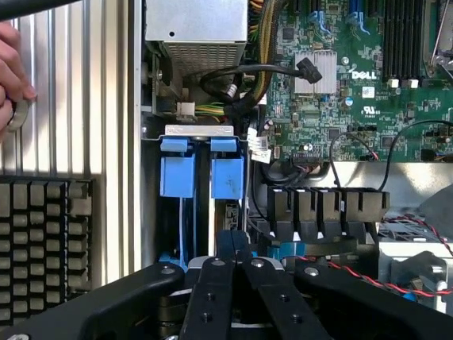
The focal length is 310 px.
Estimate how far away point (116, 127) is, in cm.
36.2
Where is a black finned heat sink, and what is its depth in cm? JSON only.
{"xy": [32, 253], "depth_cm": 33.5}
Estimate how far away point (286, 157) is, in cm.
34.3
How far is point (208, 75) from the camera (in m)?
0.267
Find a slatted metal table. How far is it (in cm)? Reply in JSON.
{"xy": [104, 78], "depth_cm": 36.1}
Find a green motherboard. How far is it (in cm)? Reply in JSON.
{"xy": [350, 62], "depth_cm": 33.6}
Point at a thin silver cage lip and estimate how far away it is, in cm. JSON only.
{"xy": [199, 129], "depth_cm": 20.3}
